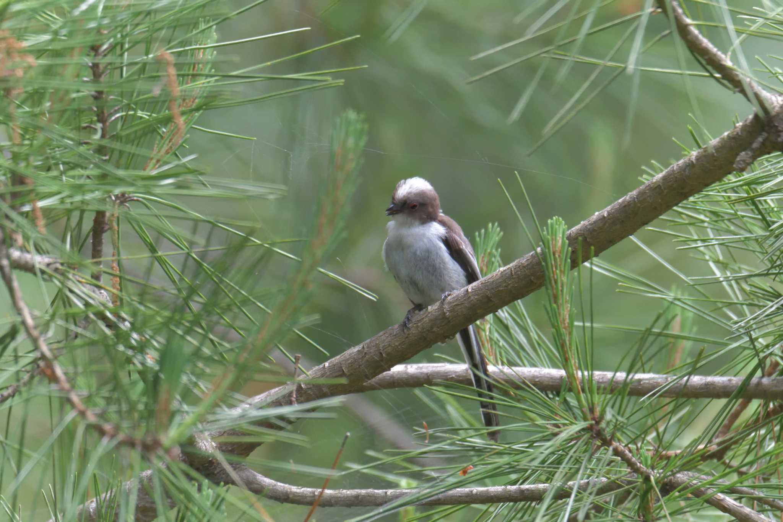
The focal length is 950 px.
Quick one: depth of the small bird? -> 437 millimetres
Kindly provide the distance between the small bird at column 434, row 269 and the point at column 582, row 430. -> 173 millimetres
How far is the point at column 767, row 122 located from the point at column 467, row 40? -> 263 millimetres
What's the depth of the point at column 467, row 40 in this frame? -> 503 millimetres
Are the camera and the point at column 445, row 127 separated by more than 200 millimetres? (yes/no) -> yes
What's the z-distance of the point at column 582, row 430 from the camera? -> 273 millimetres
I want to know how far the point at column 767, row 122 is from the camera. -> 260 millimetres
